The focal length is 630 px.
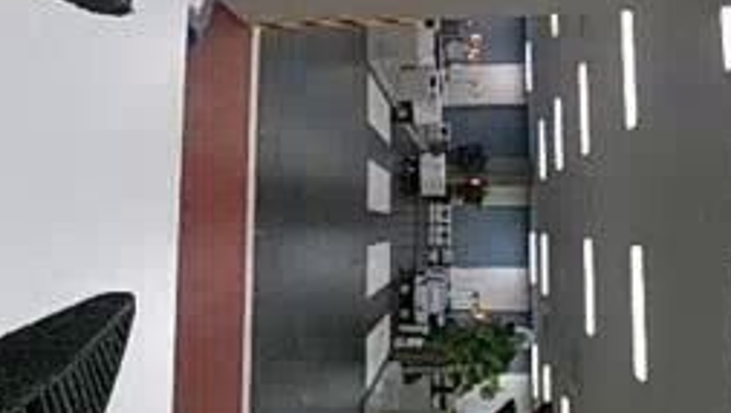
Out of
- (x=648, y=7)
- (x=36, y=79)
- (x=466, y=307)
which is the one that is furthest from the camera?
(x=466, y=307)

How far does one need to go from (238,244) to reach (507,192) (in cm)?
997.7

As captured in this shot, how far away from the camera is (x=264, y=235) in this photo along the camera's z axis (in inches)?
134.00

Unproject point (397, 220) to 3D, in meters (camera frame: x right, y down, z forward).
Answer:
(0.469, 0.197, 9.345)

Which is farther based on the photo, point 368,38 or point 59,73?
point 368,38

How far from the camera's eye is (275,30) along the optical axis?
3.537m

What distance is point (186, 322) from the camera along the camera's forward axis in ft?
8.080

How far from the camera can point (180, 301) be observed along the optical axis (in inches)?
95.30

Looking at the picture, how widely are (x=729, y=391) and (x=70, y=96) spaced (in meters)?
4.678

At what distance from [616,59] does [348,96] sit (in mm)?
3674

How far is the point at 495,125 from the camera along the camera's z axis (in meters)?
12.323

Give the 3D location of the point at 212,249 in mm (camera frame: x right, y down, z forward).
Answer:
(-652, 180, 2708)

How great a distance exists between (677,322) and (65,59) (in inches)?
218.24

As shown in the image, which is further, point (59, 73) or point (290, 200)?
point (290, 200)

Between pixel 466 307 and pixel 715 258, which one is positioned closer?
pixel 715 258

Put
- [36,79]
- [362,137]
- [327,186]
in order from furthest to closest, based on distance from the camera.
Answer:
[362,137], [327,186], [36,79]

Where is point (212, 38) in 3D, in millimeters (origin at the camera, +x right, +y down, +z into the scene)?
(-659, -723, 2652)

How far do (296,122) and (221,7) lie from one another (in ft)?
4.340

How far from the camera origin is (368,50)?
6850 mm

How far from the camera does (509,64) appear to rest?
1217.8 centimetres

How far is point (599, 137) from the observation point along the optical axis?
8.060 m

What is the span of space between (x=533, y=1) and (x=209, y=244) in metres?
1.712

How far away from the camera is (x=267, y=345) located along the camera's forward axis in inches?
136.34
